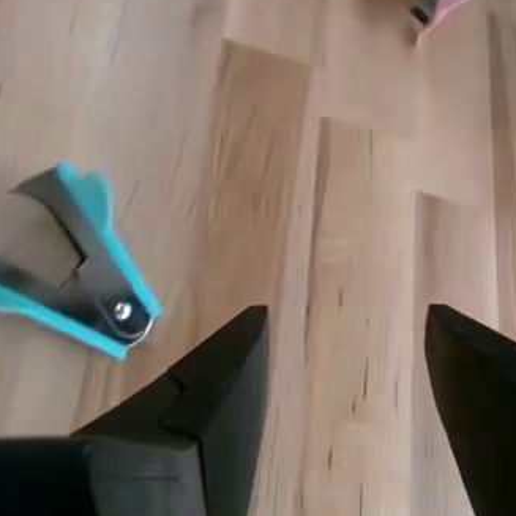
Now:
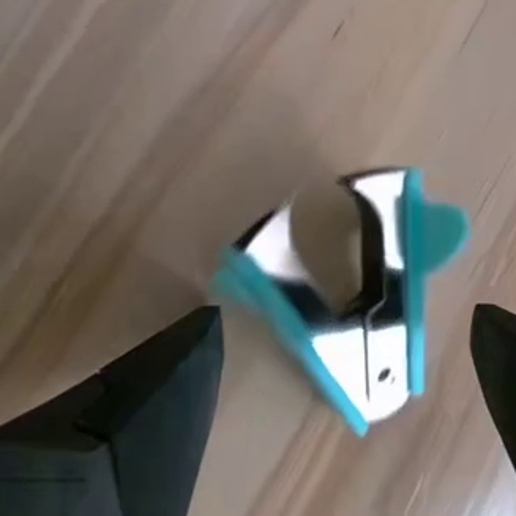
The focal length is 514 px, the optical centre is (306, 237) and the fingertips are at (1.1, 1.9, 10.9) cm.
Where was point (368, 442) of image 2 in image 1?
[134, 362]
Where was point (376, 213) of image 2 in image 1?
[48, 201]
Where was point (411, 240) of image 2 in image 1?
[84, 209]
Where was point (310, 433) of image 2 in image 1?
[95, 375]
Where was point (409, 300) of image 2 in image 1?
[111, 251]
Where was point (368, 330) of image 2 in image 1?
[88, 285]
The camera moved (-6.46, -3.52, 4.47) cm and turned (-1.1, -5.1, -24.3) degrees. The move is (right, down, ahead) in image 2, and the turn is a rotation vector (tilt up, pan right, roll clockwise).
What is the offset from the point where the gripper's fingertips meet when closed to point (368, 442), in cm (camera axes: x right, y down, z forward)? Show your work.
In image 1: (134, 362)
Lens distortion: small
Corrected for the turn = (134, 362) rotated by (1.1, 5.1, 24.3) degrees = (150, 279)
Parallax in x = 150 - 368 = -218 px
Pixels from centre = 150 - 306 = -156 px
Depth = (focal length * move right - pixels from centre * move ahead) / parallax = (514 * (-6.46) - (-156) * 4.47) / (-218) = (-3320.44 - (-697.32)) / (-218) = -2623.12 / (-218) = 12.0 cm
Right of the camera = (x - centre x) * depth / focal length = (368 - 306) * 12.0 / 514 = 1.4 cm
Down from the camera = (y - centre y) * depth / focal length = (442 - 237) * 12.0 / 514 = 4.8 cm
From the fingertips = (right, down, depth) - fingertips = (1.4, 4.8, 12.0) - (1.1, 1.9, 10.9) = (0.3, 2.9, 1.1) cm
Between the fingers? no
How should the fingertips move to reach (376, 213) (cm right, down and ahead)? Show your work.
In image 1: (48, 201)
Lens distortion: small
Corrected for the turn = (48, 201) rotated by (1.1, 5.1, 24.3) degrees = (139, 103)
Parallax in x = 139 - 376 = -237 px
Pixels from centre = 139 - 306 = -167 px
Depth = (focal length * move right - pixels from centre * move ahead) / parallax = (514 * (-6.46) - (-167) * 4.47) / (-237) = (-3320.44 - (-746.49)) / (-237) = -2573.95 / (-237) = 10.9 cm
Right of the camera = (x - centre x) * depth / focal length = (376 - 306) * 10.9 / 514 = 1.5 cm
Down from the camera = (y - centre y) * depth / focal length = (213 - 237) * 10.9 / 514 = -0.5 cm
From the fingertips = (right, down, depth) - fingertips = (1.5, -0.5, 10.9) - (1.1, 1.9, 10.9) = (0.4, -2.4, 0.0) cm
Between the fingers? no
